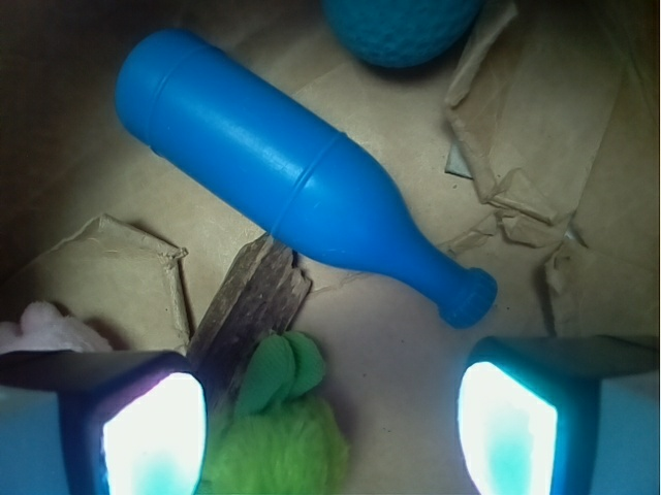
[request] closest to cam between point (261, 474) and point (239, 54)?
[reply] Point (261, 474) is closer to the camera.
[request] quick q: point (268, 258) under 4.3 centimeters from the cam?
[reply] No
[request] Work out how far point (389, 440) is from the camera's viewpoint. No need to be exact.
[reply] Point (389, 440) sits about 11 centimeters away.
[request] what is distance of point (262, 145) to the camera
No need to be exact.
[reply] It's 8 centimeters away.
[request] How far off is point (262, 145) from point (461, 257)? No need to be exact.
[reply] They're about 6 centimeters apart.
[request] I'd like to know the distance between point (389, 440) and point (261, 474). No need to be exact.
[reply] They're about 5 centimeters apart.
